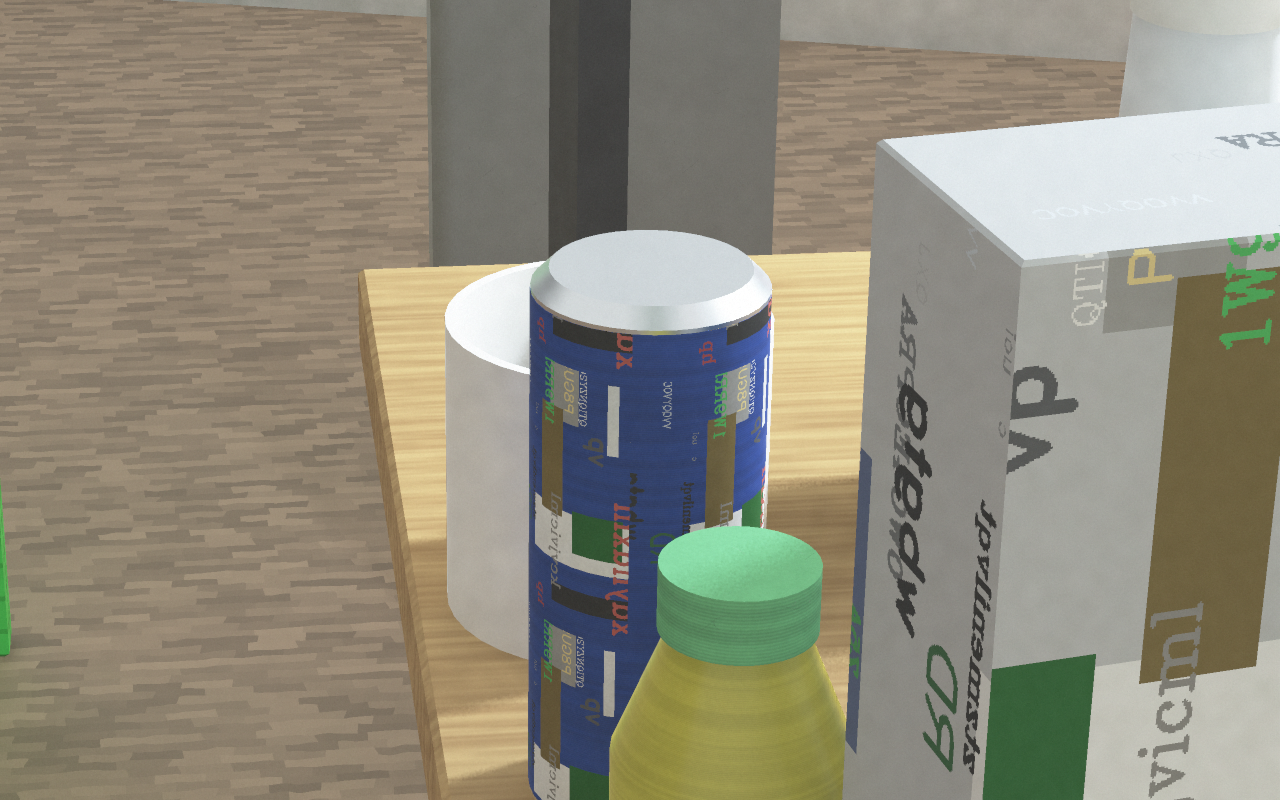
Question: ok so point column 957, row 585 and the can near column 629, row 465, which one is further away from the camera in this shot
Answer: can near column 629, row 465

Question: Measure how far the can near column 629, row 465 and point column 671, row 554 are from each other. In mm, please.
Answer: 103

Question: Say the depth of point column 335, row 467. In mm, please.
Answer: 2649

